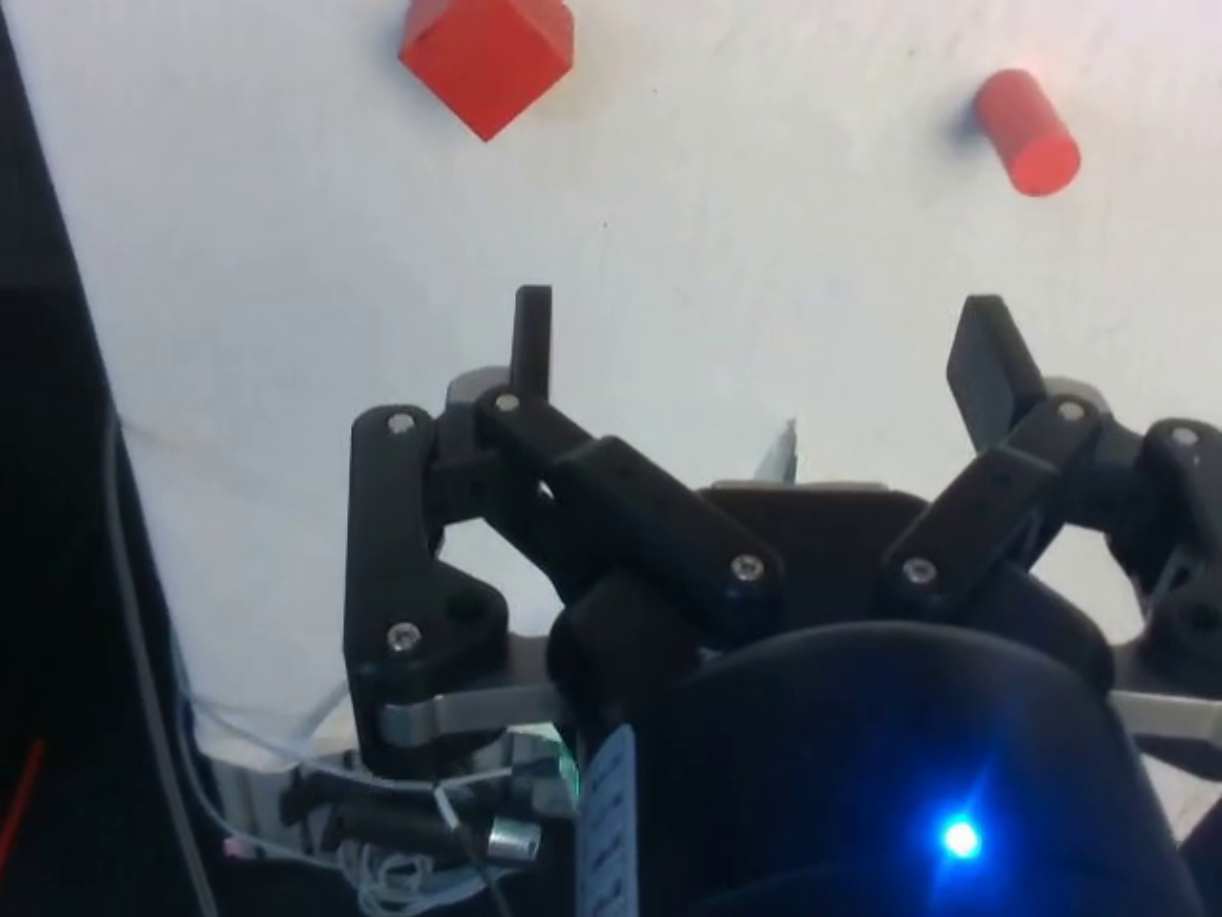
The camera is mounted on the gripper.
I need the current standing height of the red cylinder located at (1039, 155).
6.0 centimetres
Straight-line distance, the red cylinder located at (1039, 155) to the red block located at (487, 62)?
22.7 centimetres
